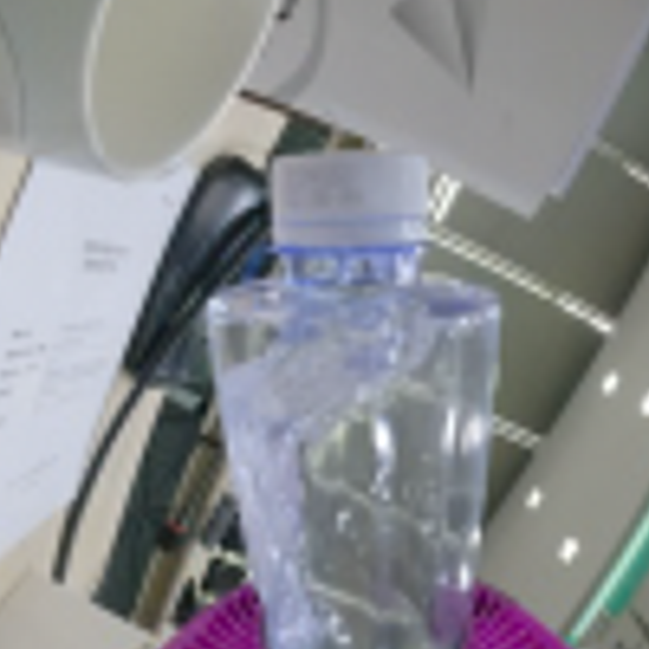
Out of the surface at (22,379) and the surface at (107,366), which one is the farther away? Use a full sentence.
Between the surface at (22,379) and the surface at (107,366), the more distant from the lens is the surface at (107,366).
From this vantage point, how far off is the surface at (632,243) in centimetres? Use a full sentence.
The surface at (632,243) has a depth from the camera of 467.9cm.
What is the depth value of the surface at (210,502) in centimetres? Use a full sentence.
The distance between the lens and the surface at (210,502) is 171.2cm.
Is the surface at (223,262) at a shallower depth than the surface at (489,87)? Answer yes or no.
no
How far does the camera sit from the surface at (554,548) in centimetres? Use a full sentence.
The estimated depth of the surface at (554,548) from the camera is 394.9cm.
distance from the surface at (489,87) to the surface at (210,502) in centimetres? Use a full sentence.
The real-world distance between the surface at (489,87) and the surface at (210,502) is approximately 167.2cm.
